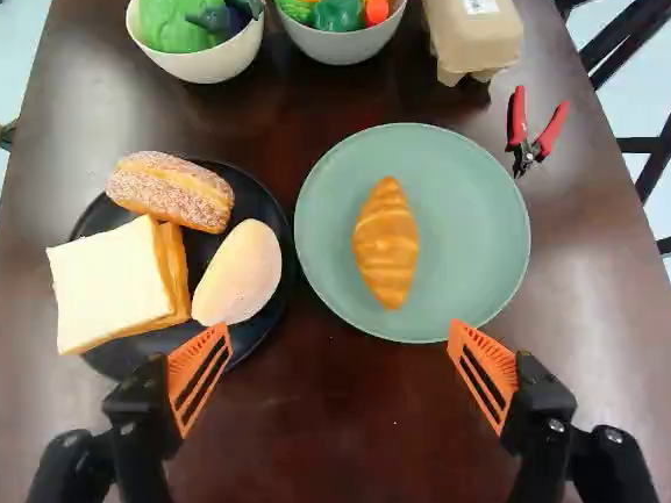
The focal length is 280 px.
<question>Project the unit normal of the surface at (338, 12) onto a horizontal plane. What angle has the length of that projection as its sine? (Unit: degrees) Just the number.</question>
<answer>30</answer>
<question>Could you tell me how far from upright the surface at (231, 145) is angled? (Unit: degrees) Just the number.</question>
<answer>90</answer>
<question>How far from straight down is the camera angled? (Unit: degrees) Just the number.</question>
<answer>18</answer>
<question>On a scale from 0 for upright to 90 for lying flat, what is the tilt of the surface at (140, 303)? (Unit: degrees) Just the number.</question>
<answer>89</answer>
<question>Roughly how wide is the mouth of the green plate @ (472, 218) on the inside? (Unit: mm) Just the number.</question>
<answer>243</answer>
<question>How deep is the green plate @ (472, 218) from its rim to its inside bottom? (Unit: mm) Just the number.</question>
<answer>12</answer>
